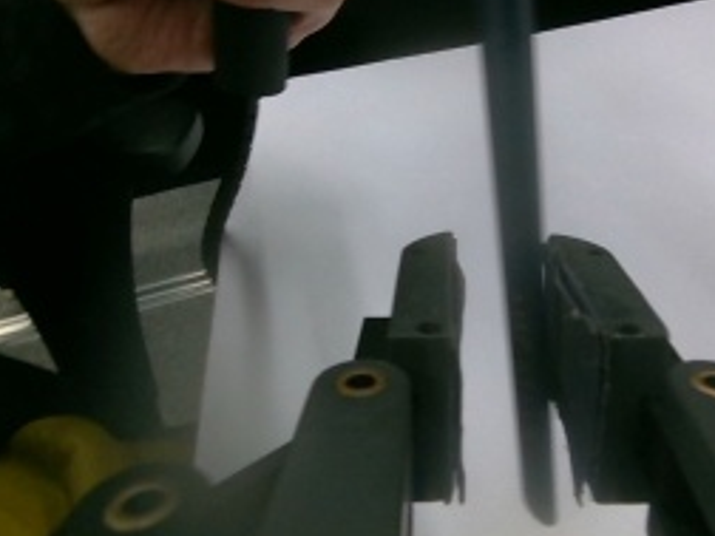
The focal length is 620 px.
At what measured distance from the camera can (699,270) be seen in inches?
10.40

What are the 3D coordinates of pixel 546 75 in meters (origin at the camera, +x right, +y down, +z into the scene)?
(0.145, -0.148, 0.453)

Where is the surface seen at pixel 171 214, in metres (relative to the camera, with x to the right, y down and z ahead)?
(-0.494, -0.148, 1.753)

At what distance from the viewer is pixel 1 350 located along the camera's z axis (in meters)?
1.43

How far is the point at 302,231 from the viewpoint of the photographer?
14.02 inches

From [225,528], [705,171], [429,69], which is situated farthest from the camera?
[429,69]

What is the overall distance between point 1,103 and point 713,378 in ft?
0.97

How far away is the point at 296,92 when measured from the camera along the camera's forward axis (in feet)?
1.71

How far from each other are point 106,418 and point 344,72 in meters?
0.32

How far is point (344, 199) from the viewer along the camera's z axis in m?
0.37

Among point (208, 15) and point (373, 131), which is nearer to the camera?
point (208, 15)

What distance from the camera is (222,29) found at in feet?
0.65

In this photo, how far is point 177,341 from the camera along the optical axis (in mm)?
1332

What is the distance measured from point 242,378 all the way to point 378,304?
6.8cm

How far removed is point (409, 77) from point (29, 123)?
11.57 inches

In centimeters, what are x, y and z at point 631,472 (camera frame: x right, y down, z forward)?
(3.4, 2.5, 7.3)

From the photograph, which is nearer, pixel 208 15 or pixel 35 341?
pixel 208 15

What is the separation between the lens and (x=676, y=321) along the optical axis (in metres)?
0.24

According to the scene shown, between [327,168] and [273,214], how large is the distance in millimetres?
53

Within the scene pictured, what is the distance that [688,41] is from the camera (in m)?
0.45

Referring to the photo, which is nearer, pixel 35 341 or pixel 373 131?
pixel 373 131

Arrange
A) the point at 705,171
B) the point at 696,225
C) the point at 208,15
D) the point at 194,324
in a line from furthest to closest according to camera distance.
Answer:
1. the point at 194,324
2. the point at 705,171
3. the point at 696,225
4. the point at 208,15

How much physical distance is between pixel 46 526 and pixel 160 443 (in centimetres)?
7.5
